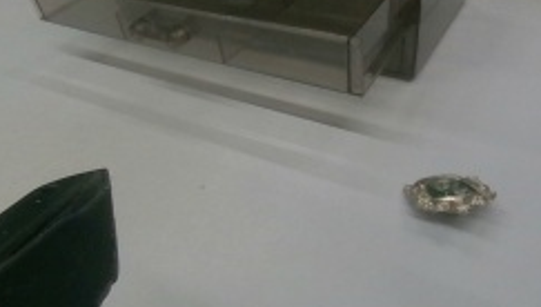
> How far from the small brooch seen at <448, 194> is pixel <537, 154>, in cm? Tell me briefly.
The distance from pixel <537, 154> to the small brooch seen at <448, 194> is 6.7 centimetres.
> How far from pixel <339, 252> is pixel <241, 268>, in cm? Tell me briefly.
The distance from pixel <241, 268> to pixel <339, 252> is 4.0 centimetres.
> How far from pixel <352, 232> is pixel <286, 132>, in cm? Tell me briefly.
The distance from pixel <286, 132> to pixel <352, 232> is 7.9 centimetres.
